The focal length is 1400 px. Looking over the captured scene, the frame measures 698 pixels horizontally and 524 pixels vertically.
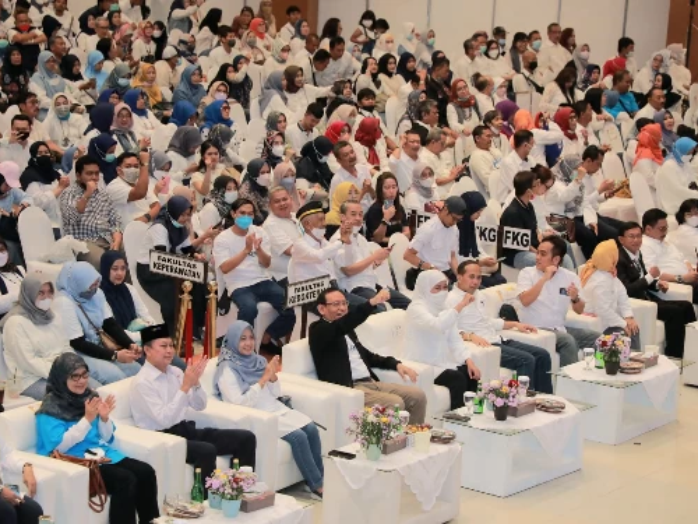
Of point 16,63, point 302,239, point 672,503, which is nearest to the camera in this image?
point 672,503

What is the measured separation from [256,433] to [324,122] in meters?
7.28

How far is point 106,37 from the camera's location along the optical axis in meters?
15.2

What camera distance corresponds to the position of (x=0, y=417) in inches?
267

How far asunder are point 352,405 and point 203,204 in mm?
3709

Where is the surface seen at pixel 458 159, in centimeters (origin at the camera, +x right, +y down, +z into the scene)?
(111, -104, 1426)

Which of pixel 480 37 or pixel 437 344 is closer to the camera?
pixel 437 344

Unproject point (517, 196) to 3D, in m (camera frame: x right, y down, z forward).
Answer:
(1.36, -0.53, 11.37)

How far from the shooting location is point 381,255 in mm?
9907

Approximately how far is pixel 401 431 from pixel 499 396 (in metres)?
0.88

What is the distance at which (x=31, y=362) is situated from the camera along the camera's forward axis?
777 cm

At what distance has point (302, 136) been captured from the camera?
13.2 m

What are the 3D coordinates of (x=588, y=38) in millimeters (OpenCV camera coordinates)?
(3436, -3205, 20148)

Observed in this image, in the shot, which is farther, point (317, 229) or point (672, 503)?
point (317, 229)

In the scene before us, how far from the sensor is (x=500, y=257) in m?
11.4

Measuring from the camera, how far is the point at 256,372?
775cm

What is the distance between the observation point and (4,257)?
8.88 meters

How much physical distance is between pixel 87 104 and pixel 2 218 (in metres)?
4.02

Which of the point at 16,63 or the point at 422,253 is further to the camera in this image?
the point at 16,63

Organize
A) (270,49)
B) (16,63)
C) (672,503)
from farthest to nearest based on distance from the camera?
(270,49) > (16,63) > (672,503)

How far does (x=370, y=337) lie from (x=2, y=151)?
405 centimetres

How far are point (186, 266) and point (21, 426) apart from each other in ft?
7.09

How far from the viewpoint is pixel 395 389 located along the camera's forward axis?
27.4ft
